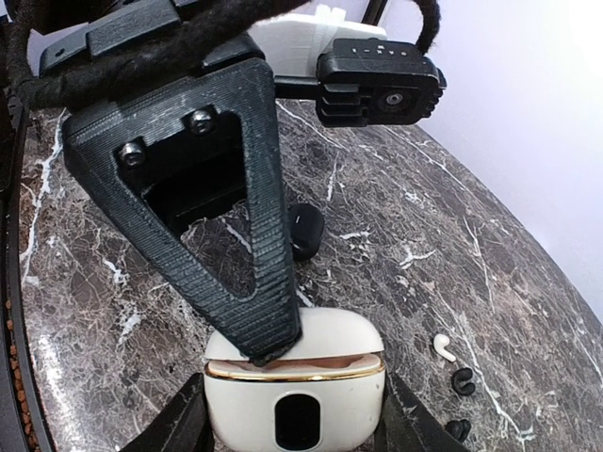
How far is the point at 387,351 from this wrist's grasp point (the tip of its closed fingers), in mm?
186

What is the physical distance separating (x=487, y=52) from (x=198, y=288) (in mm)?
687

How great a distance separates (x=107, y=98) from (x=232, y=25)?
0.141 feet

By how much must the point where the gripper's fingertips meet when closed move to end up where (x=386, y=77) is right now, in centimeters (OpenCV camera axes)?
(3.6, -10.9, 1.8)

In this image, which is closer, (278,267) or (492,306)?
(278,267)

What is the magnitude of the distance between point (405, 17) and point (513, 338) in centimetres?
69.7

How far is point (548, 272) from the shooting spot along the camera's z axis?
424 millimetres

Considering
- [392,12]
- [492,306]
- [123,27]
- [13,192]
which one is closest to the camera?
[123,27]

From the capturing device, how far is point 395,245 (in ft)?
1.145

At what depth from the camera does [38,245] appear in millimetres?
217

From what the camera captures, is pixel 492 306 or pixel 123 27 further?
pixel 492 306

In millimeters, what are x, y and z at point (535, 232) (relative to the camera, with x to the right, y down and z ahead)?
(473, 10, 506)

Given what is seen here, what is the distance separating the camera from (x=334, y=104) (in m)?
0.121

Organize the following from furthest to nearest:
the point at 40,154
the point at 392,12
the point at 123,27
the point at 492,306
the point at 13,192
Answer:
the point at 392,12 → the point at 492,306 → the point at 40,154 → the point at 13,192 → the point at 123,27

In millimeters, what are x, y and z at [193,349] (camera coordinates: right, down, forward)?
(-70, 86, 209)

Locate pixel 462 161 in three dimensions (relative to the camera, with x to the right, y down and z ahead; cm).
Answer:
(35.9, -13.9, 61.1)

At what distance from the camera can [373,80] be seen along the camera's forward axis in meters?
0.112

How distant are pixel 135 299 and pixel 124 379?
0.207 feet

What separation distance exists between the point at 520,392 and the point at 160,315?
14.04 inches

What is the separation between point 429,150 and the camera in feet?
1.859

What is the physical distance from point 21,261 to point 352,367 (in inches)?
10.62

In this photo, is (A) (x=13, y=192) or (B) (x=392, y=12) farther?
(B) (x=392, y=12)

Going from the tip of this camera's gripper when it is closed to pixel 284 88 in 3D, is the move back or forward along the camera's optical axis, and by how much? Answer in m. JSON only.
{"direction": "forward", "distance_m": 0.028}

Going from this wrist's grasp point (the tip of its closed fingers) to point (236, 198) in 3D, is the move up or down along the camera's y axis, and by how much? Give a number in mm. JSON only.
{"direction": "up", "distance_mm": 63}

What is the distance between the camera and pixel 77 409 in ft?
0.500

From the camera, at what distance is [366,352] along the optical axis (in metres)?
0.083

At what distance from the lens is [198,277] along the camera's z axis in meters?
0.079
